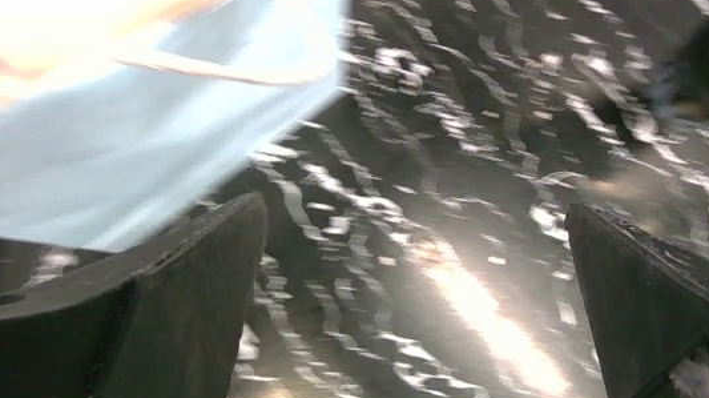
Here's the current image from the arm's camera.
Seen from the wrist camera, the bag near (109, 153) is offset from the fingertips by 6 in to the left.
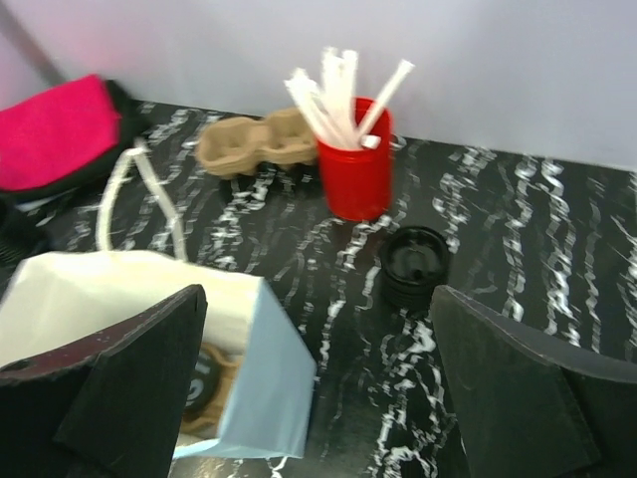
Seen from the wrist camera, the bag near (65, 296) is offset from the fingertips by 9 in to the left.
